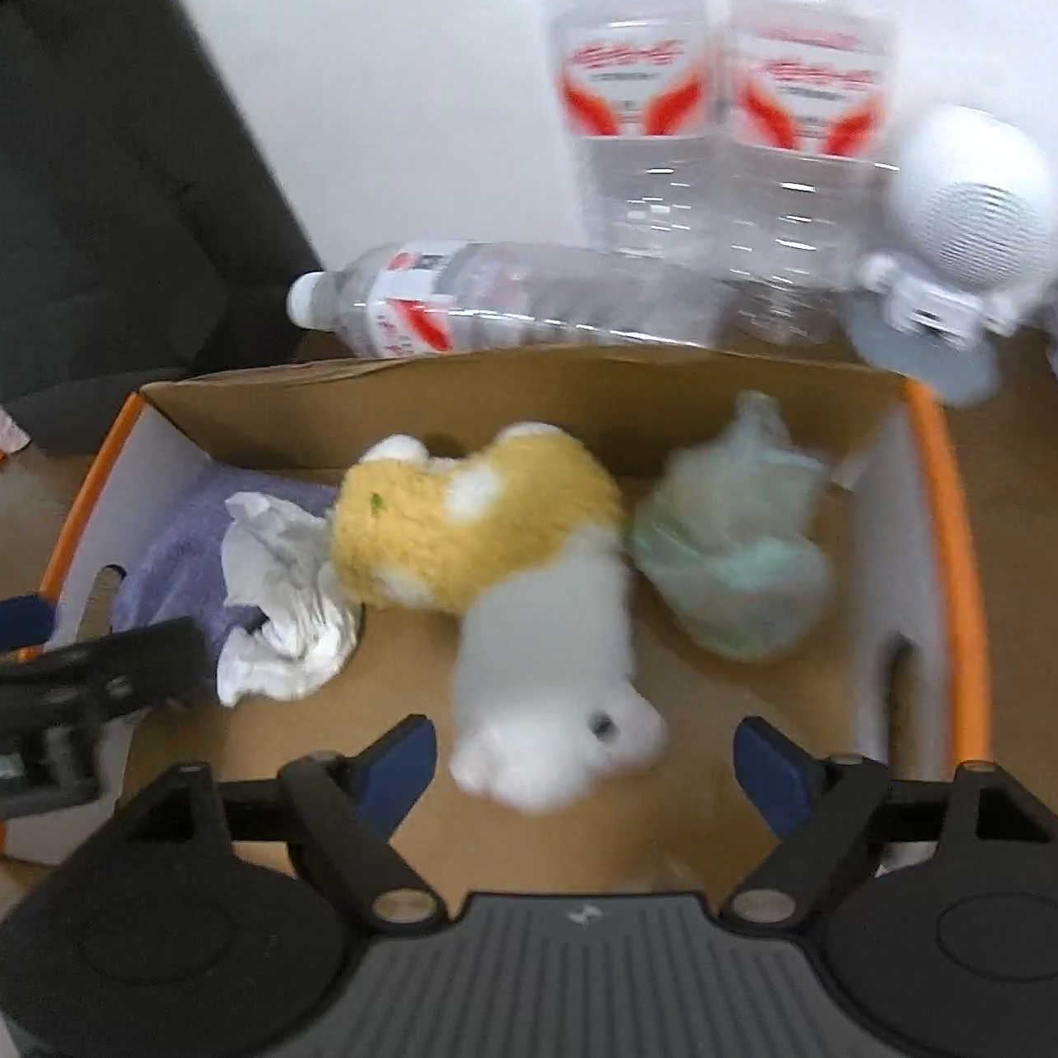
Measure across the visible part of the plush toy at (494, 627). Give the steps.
True size ≈ 11.0 cm
Opposite edges: (462, 458), (530, 812)
Size in pixels = sqrt((530 - 462)^2 + (812 - 458)^2) = 360 px
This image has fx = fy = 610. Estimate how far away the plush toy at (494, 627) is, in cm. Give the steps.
Distance from the camera = focal length * true size / size in pixels = 610 * 11.0 / 360 = 18.6 cm
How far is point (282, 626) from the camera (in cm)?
19.9
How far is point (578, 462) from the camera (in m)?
0.183
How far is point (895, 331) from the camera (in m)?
0.252
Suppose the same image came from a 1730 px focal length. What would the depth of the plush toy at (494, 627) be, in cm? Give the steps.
Distance from the camera = focal length * true size / size in pixels = 1730 * 11.0 / 360 = 52.9 cm
